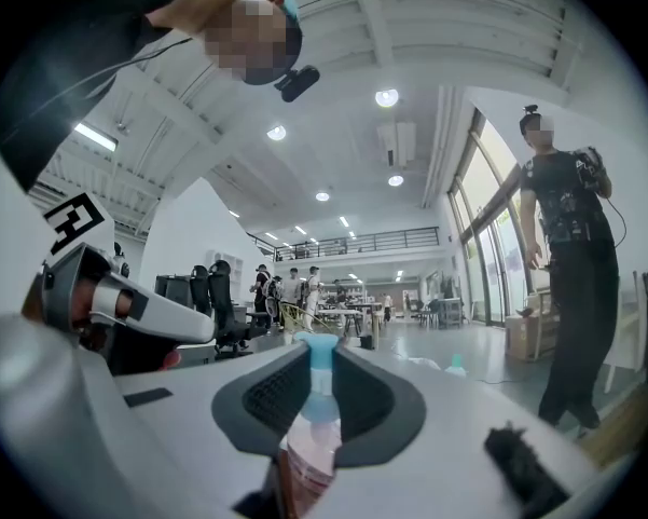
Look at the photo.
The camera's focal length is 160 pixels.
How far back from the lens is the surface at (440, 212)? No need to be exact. ~508 centimetres.
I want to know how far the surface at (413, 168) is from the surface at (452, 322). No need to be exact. ~496 centimetres.
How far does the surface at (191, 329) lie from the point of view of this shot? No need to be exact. ~11 centimetres.
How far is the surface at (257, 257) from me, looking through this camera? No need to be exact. ~500 centimetres.
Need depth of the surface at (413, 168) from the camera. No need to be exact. ~479 centimetres.
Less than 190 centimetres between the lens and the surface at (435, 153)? No.
